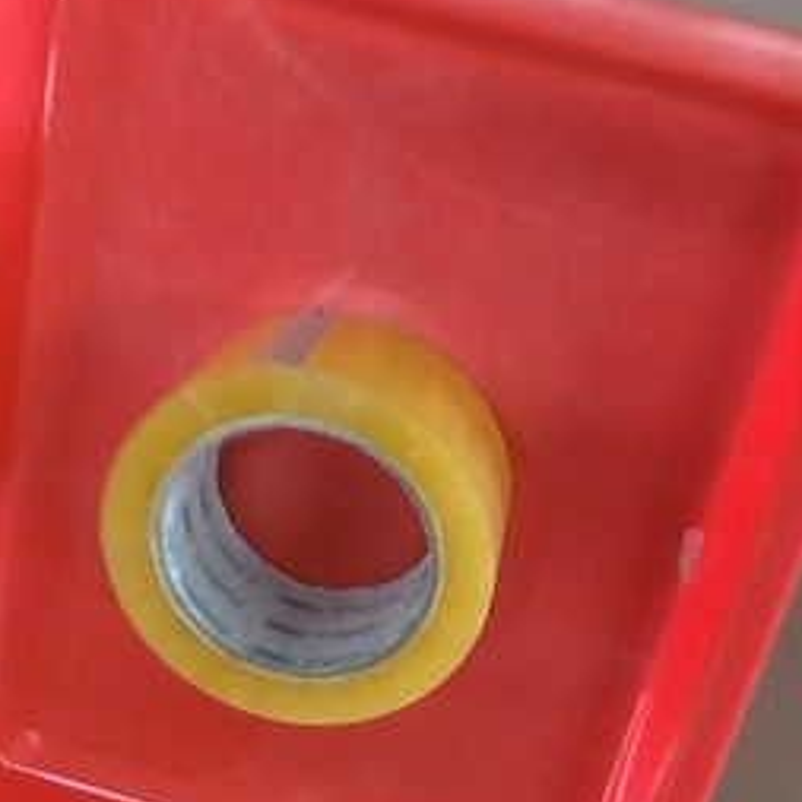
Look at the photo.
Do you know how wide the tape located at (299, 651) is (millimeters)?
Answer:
120 mm
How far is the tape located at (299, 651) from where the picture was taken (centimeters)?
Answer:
36.8 cm
